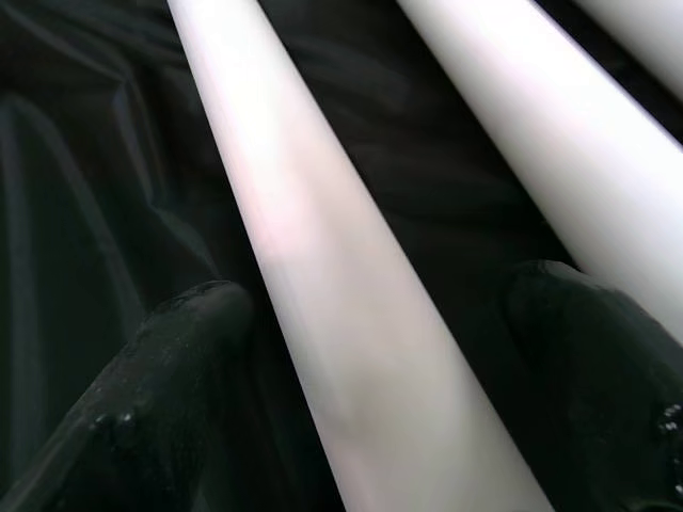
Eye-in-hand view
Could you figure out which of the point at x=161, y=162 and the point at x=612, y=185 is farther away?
Between the point at x=612, y=185 and the point at x=161, y=162, the one that lies farther from the camera is the point at x=161, y=162.
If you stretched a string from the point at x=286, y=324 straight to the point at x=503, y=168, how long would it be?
The vector from the point at x=286, y=324 to the point at x=503, y=168 has a length of 8.7cm.
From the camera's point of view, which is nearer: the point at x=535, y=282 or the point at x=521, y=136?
Of the point at x=535, y=282 and the point at x=521, y=136, the lower depth value goes to the point at x=535, y=282.
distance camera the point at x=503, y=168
The camera is separated from the point at x=503, y=168 by 14.0cm.
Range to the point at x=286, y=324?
Seen from the camera, the point at x=286, y=324 lies at a depth of 10.3cm.
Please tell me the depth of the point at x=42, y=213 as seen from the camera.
The distance between the lens and the point at x=42, y=213 is 14.0cm.
